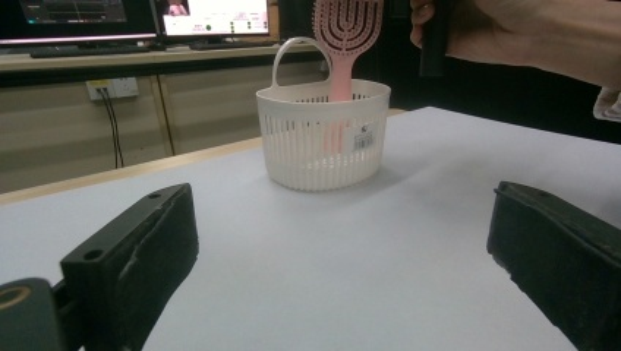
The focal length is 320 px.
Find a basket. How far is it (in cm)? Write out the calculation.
Location: (322, 135)
Opposite edges: (257, 108), (384, 124)
Span in the image = sqrt((384 - 257)^2 + (124 - 108)^2) = 128 px
Actual span ≈ 13.9 cm
Distance = focal length * actual span / span in the image = 320 * 13.9 / 128 = 34.8 cm
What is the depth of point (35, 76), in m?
1.09
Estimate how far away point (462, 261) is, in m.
0.25
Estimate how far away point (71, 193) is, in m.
0.35
